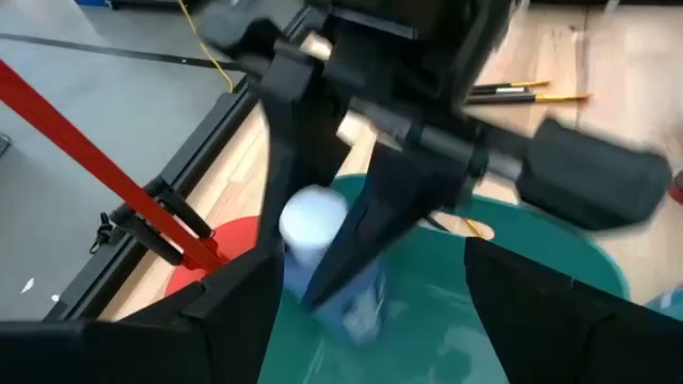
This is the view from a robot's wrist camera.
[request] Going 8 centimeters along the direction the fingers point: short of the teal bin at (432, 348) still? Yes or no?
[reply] Yes
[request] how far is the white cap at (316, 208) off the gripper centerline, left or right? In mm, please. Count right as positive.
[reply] -22
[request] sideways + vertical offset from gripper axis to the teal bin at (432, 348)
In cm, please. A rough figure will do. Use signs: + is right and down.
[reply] (6, 14)
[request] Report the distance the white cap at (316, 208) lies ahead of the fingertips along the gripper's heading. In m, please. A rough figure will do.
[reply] 0.04
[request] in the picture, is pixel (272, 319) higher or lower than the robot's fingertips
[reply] Lower
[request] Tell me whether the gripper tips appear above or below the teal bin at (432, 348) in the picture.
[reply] Above
